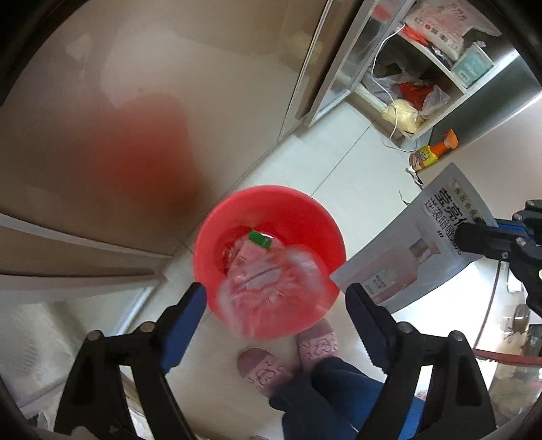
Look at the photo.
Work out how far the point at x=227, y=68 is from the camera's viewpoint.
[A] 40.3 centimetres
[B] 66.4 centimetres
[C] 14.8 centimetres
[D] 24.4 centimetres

C

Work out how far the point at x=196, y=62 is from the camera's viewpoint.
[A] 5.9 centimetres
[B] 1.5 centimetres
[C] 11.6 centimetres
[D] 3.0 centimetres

C

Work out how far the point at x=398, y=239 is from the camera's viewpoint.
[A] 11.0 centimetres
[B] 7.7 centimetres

A

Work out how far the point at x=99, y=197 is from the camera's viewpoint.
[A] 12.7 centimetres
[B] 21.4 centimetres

A

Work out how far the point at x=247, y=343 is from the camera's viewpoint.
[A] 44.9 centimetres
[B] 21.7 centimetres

A

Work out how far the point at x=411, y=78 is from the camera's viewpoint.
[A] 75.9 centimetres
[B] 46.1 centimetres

B

